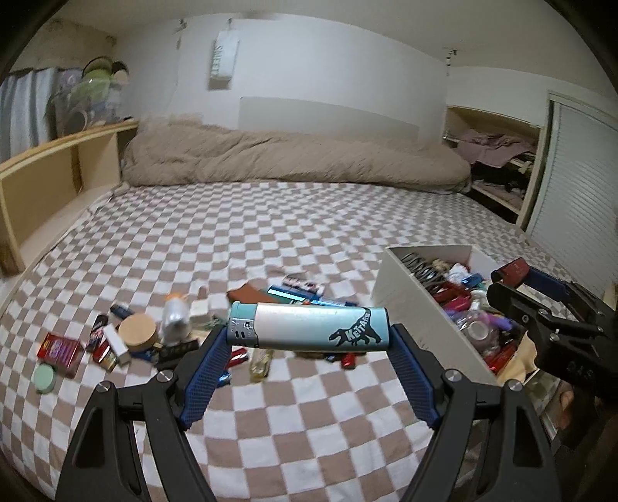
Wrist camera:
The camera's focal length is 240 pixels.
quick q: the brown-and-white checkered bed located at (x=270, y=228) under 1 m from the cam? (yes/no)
yes
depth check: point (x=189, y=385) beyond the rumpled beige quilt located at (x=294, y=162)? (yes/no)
no
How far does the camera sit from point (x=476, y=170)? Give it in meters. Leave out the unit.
1.220
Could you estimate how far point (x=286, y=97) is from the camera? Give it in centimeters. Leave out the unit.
105.5
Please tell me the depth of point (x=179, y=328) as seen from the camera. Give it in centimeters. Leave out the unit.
28.5
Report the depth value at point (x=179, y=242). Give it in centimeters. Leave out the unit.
54.2
